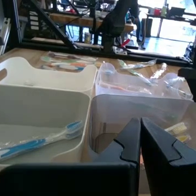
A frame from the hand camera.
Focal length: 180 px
nearest to cam (the surface at [182, 136]|the surface at [118, 37]): the surface at [182, 136]
the surface at [44, 157] distance from viewpoint: 284mm
d(the surface at [148, 56], the surface at [121, 52]): 125mm
the surface at [118, 37] / the surface at [44, 157] distance: 590mm
the surface at [148, 56] depth (from camera): 763mm
the surface at [121, 52] camera depth: 740mm
